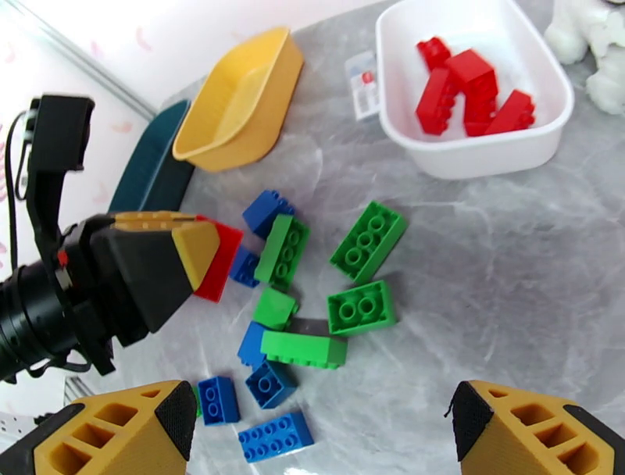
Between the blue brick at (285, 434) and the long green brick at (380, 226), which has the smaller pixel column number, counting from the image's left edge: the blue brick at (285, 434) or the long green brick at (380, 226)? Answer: the blue brick
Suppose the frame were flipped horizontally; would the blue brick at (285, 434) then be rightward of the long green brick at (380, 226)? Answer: yes
